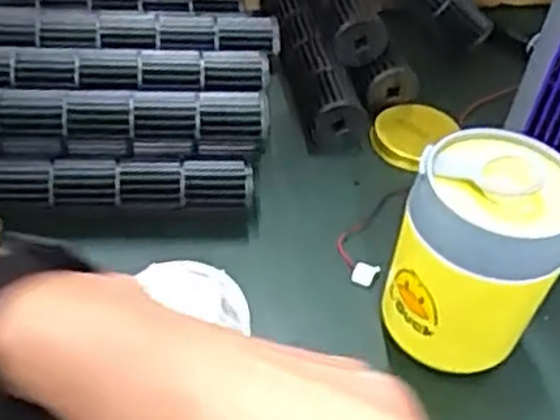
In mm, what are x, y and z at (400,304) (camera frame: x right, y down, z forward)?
(73, 58, 516)

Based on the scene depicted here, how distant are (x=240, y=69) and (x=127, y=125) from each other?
3.97 inches

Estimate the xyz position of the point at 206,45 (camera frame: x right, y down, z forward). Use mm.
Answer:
(-56, -126, 632)

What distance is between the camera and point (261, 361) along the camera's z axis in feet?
0.818

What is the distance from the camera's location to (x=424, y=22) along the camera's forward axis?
877 mm

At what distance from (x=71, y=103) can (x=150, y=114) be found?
0.055 meters

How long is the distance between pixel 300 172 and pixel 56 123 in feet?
0.636

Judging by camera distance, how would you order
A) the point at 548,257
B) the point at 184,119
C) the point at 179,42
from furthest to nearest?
1. the point at 179,42
2. the point at 184,119
3. the point at 548,257

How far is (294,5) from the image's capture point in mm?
816

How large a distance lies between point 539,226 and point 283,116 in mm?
276

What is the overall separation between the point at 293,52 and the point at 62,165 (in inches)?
9.67

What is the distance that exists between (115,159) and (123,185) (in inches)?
0.80

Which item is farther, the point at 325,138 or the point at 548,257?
the point at 325,138

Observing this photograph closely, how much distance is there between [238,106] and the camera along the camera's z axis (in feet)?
1.918

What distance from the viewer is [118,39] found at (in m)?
0.626

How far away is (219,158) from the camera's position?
1.921ft

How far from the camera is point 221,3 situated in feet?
2.501

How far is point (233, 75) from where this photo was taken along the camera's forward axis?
2.020ft

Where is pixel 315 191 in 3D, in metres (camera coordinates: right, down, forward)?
(0.026, -0.014, 0.633)

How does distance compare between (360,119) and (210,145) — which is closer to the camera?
(210,145)

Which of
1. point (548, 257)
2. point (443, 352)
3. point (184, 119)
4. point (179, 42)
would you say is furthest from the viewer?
point (179, 42)

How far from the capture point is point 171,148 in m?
0.578
